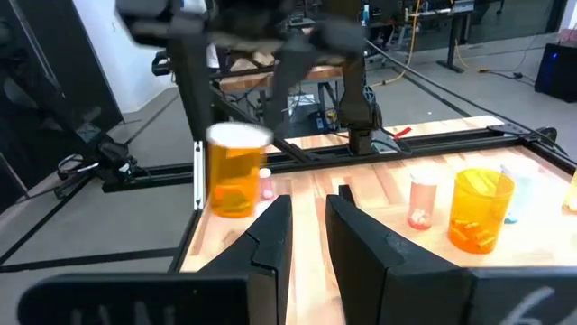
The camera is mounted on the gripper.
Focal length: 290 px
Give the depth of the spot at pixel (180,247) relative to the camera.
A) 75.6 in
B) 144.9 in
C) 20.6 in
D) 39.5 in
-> C)
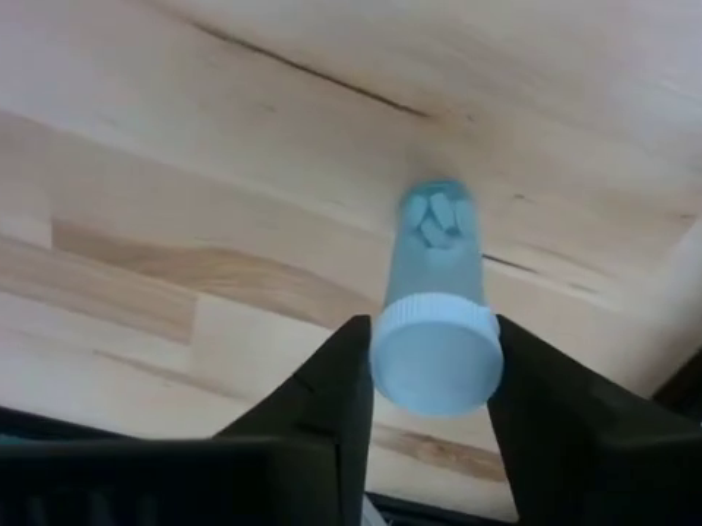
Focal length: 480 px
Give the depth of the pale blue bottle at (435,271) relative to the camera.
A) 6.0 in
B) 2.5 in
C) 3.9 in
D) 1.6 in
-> C)
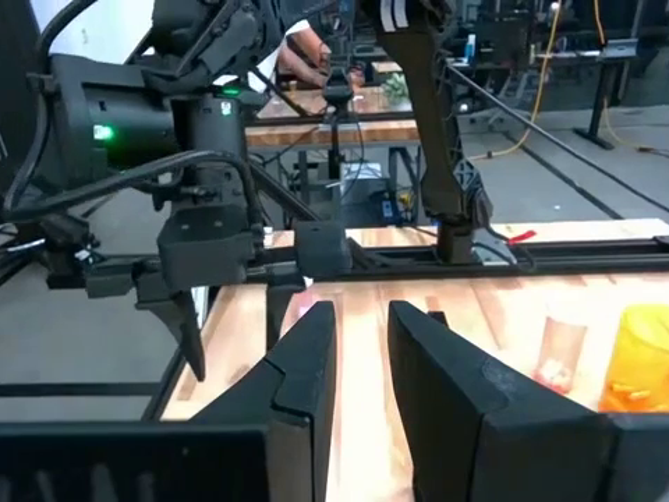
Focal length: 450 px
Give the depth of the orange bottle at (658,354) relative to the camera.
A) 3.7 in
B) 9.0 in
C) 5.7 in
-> B)
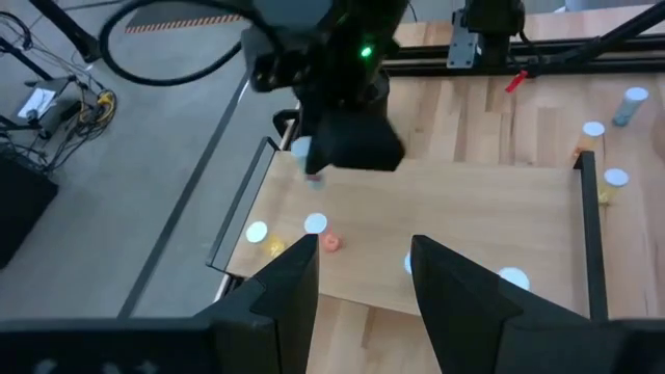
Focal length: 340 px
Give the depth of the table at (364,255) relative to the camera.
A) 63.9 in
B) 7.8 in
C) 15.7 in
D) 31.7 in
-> C)
